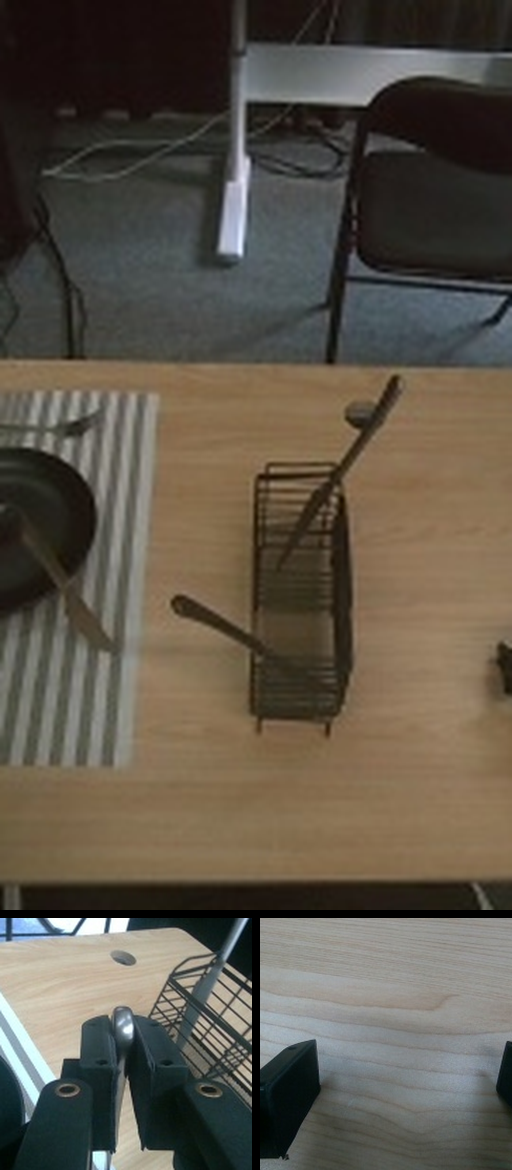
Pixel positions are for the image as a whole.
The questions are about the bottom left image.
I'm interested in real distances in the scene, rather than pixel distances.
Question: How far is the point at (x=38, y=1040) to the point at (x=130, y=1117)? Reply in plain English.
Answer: ~0.141 meters

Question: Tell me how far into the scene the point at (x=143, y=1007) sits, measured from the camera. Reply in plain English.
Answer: Roughly 0.482 meters from the viewpoint.

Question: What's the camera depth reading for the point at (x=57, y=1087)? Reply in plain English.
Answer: I'd say 0.071 meters.

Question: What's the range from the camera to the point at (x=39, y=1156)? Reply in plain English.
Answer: 0.051 meters.

